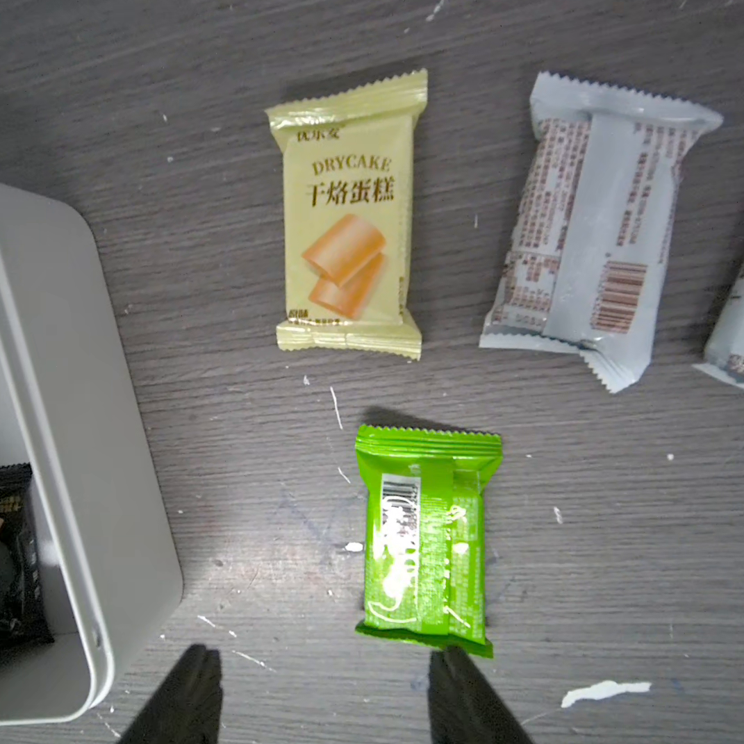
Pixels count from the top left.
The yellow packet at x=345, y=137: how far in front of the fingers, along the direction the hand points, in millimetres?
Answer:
Approx. 118 mm.
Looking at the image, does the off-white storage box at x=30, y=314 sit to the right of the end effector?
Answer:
No.
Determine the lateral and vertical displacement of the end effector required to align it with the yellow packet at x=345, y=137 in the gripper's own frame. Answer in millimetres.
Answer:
1 mm right, then 91 mm up.
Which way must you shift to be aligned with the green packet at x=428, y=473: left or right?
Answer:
Right!
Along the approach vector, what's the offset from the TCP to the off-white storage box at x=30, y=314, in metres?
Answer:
About 0.087 m.
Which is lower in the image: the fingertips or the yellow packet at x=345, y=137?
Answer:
The fingertips.
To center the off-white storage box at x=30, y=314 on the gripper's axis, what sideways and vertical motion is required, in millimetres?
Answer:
104 mm left, then 42 mm up.
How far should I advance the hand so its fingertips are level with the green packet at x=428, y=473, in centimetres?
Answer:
Roughly 8.4 cm.
